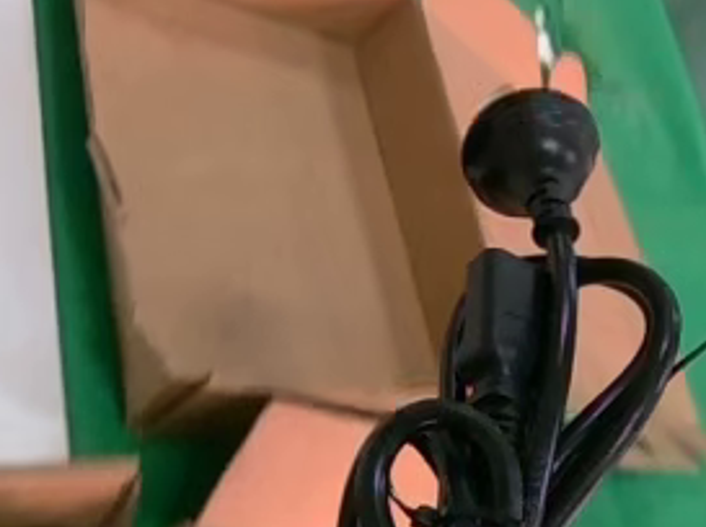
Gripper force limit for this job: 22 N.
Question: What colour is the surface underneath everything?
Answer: The surface underneath is green.

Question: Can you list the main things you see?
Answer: Bundled cable with plug, cardboard boxes, white object

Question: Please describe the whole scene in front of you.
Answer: A bundled black power cable with a plug is in the foreground on the right. Behind it is an open, empty cardboard box, with more cardboard around it on a green surface. Part of something white shows along the left edge.

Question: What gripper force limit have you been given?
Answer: 22 N

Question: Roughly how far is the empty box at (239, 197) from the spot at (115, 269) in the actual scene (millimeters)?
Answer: around 100 mm

